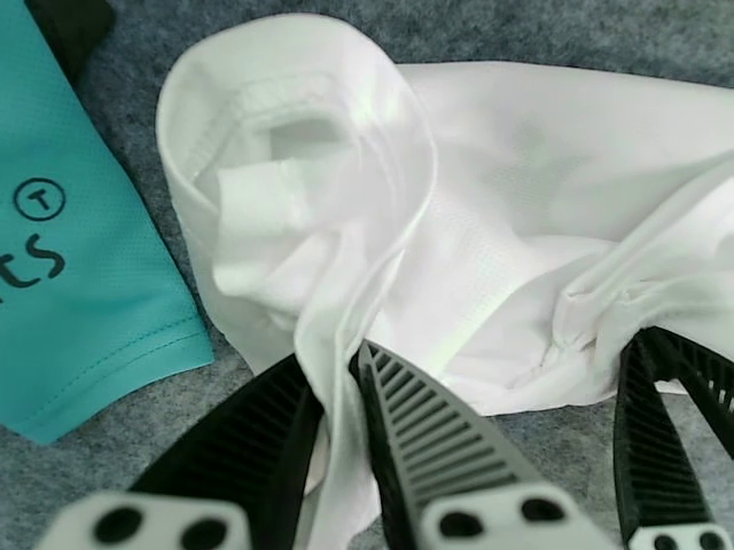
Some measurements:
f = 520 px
Between the spot at pixel <545, 189> and the spot at pixel <181, 489>, which is nearer the lens?
=> the spot at pixel <181, 489>
Nearer to camera: the spot at pixel <547, 520>, or the spot at pixel <102, 194>?
=> the spot at pixel <547, 520>
camera to the spot at pixel <54, 167> distance pls
Answer in inches. No need to be exact. Write numbers in words.
=> five inches
What's the camera's distance to the spot at pixel <325, 59>? Answer in inches. No need to be exact. Write numbers in words.
=> five inches
Estimate the distance that separates the spot at pixel <565, 427> and the spot at pixel <547, 520>. Answer in inches. No need to be exact. Write numbers in words.
=> five inches
How far are the spot at pixel <181, 489> and the spot at pixel <545, 189> from each other? Answer in inches. No need to be exact. Write numbers in words.
=> five inches
distance from camera to the spot at pixel <565, 427>? Answer in inches. No need to be exact. Write numbers in words.
=> eight inches
